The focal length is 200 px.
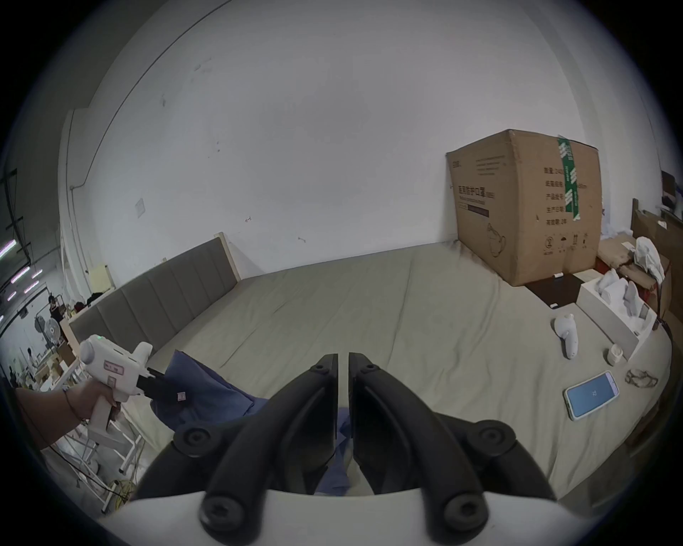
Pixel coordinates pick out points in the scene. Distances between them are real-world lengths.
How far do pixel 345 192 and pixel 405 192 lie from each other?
332 millimetres

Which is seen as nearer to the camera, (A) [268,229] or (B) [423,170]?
(B) [423,170]

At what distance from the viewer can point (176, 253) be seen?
4.747 ft

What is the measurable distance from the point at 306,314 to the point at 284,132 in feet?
3.386

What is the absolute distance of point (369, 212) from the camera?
109.5 cm

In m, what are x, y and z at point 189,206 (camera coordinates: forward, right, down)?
(1.245, -1.198, -0.526)

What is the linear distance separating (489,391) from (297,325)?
1.870 ft

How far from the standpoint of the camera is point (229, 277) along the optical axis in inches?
50.77

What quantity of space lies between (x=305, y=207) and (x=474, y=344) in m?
1.073

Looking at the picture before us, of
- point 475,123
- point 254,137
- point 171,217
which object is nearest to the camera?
point 475,123

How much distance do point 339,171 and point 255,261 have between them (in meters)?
0.829

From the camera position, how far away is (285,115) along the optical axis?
921mm

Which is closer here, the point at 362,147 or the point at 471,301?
the point at 471,301

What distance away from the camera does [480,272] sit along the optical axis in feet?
2.148

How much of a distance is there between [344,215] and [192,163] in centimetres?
123.7

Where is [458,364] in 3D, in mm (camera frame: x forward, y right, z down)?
(351, 247, 191)

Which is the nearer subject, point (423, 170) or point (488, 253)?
point (488, 253)

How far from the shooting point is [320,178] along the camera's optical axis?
1059 mm

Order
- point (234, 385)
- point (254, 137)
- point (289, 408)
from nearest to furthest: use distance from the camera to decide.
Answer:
point (289, 408) → point (234, 385) → point (254, 137)

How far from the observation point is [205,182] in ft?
3.777

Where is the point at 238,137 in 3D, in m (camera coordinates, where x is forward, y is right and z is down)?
(1.000, -0.663, -0.877)

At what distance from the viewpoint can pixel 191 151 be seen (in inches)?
41.77

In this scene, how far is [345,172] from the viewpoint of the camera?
102.6 cm
